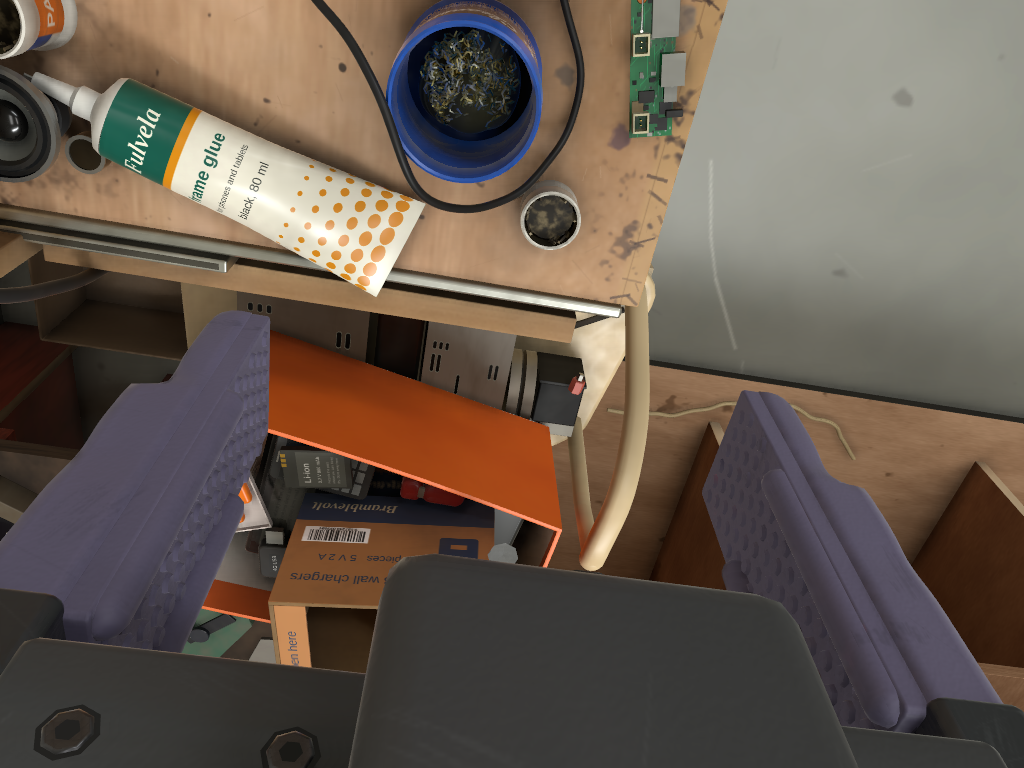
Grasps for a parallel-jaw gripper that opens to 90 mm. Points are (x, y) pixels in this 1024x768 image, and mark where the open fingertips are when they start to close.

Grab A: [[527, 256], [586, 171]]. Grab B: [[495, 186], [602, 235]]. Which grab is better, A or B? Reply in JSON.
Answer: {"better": "A", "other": "blocked"}

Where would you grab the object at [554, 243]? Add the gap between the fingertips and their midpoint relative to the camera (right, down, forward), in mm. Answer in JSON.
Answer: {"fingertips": [[502, 245], [599, 175]], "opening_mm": 56, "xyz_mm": [18, -81, 357]}

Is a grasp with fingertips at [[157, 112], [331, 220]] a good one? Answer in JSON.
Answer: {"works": false, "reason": "too_narrow"}

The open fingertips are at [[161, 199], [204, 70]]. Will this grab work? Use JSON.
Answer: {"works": true}

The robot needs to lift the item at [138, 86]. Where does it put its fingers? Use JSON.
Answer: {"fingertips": [[236, 258], [300, 98]]}

